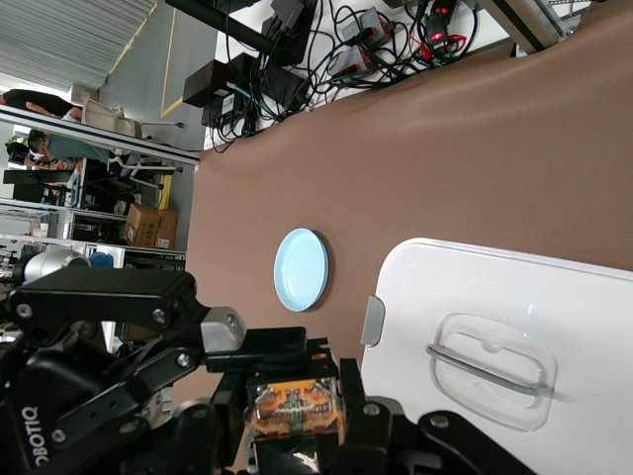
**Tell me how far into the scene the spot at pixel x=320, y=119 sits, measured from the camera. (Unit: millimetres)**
889 millimeters

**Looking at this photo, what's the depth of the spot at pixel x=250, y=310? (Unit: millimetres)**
1026 millimeters

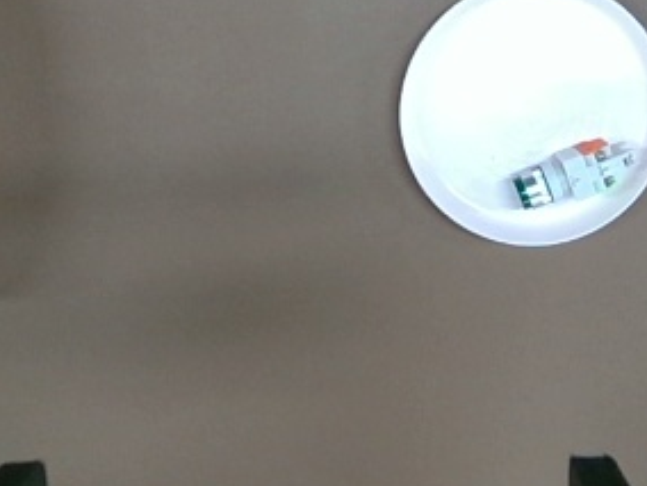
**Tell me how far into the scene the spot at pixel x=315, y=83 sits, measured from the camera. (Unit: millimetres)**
615 millimeters

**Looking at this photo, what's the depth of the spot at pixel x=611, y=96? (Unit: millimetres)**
592 millimeters

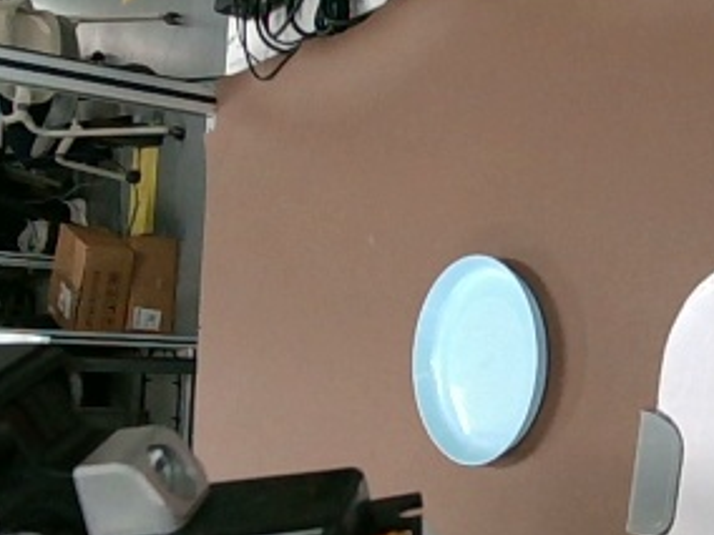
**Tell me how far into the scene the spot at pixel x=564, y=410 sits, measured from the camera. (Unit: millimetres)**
769 millimeters

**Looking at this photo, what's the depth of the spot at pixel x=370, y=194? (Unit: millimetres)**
1065 millimeters

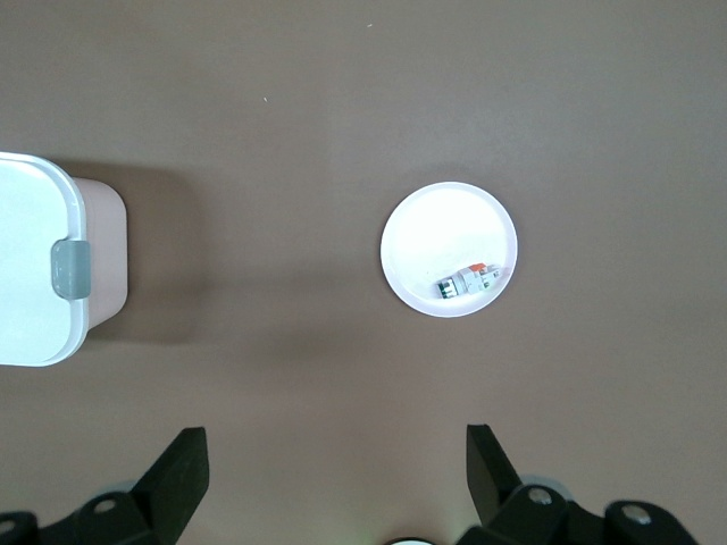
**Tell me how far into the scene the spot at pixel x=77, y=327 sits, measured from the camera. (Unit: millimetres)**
494 millimeters

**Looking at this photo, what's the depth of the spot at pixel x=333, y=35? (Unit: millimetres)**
570 millimeters

